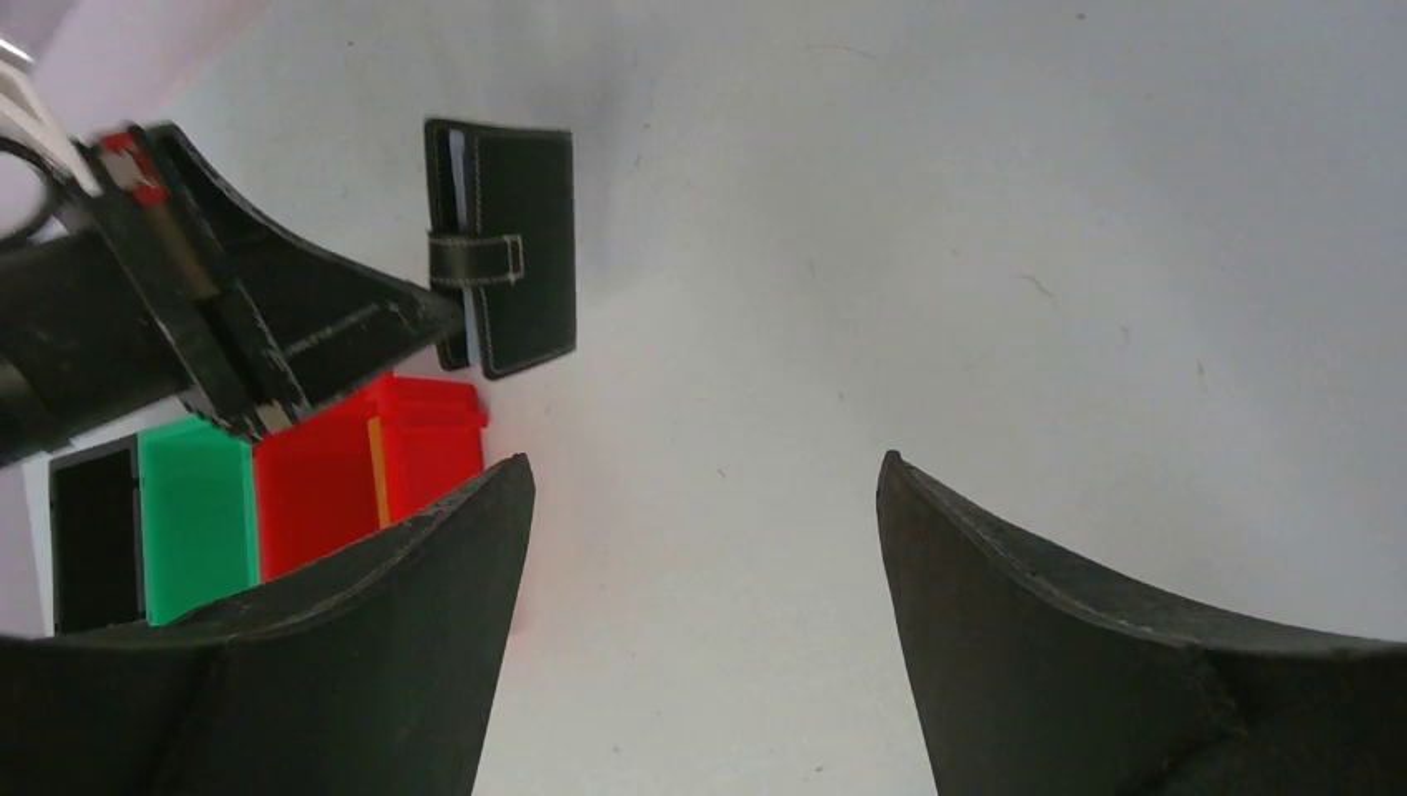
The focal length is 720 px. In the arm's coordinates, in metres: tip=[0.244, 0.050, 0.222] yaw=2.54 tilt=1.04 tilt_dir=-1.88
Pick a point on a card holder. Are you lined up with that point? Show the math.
Card holder: at (518, 249)
Going straight down, the gripper lands at: (907, 466)
Offset right in the image ≈ -0.143 m
Offset up in the image ≈ 0.096 m
Image right, in the arm's axes = (cos(yaw), sin(yaw)) = (cos(2.54), sin(2.54)) = (-0.824, 0.566)
Image up, in the arm's axes = (-sin(yaw), cos(yaw)) = (-0.566, -0.824)
Move = offset right × image right + offset up × image up = -0.143 × (-0.824, 0.566) + 0.096 × (-0.566, -0.824) = (0.063, -0.160) m
Target = tip + move = (0.244, 0.050) + (0.063, -0.160) = (0.307, -0.110) m
Distance to move = √(0.063² + (-0.160)²) = 0.172 m
Lined up (within 0.02 m)? 0.172 ≥ 0.02, so no
